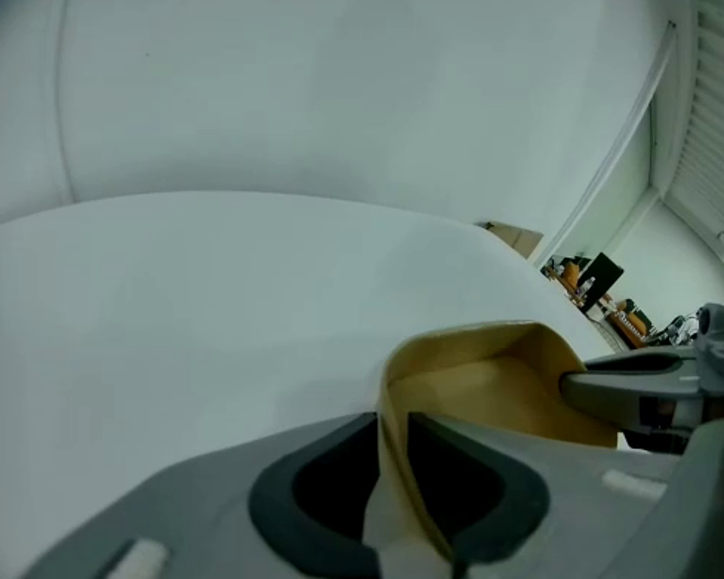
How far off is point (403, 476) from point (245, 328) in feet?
0.451

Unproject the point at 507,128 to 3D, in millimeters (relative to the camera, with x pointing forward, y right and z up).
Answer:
(455, 375, 446)

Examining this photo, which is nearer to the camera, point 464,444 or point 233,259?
point 464,444

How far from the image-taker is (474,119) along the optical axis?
16.51 inches

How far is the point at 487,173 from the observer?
1.811ft

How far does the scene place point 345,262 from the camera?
0.240 metres

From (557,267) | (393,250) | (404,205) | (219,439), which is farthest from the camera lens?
(557,267)

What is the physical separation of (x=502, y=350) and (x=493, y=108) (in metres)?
0.596

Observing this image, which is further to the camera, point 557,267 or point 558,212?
point 557,267

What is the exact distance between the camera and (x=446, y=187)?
1.784 ft

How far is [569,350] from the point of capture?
0.126 meters

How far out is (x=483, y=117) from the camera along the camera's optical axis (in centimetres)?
42.1

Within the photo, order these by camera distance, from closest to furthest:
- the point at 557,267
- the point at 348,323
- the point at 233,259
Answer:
the point at 348,323 < the point at 233,259 < the point at 557,267

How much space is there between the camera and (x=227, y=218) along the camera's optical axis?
0.256 metres

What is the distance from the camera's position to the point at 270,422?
11.0cm

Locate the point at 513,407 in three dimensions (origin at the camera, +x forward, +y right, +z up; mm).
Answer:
(129, 110, -88)

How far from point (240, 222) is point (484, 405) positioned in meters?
0.312

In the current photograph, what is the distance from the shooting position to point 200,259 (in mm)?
193

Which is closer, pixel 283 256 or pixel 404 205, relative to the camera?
pixel 283 256

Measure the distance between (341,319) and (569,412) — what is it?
20.3 centimetres

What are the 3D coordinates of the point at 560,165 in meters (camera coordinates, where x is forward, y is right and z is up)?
(0.617, 0.758, 0.510)

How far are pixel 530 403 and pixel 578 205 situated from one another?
1418 mm

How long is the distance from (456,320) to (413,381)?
0.101m
